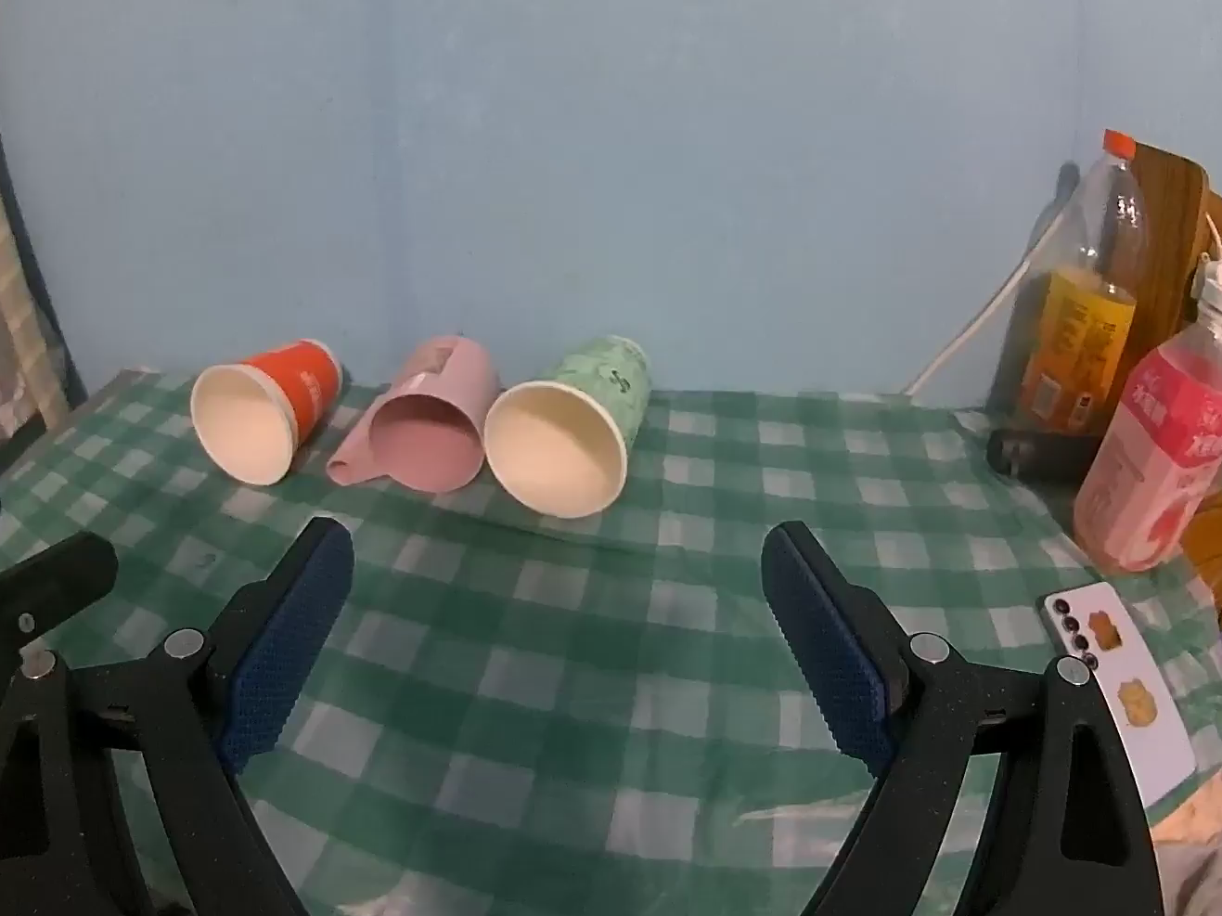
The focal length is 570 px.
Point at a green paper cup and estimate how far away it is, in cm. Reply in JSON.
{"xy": [560, 432], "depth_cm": 37.3}
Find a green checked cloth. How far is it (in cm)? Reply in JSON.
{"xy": [556, 751], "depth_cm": 20.3}
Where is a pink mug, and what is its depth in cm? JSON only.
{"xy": [417, 437], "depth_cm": 37.1}
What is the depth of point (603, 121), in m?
0.36
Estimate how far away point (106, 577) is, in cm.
11.1
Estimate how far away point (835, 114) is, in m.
0.33
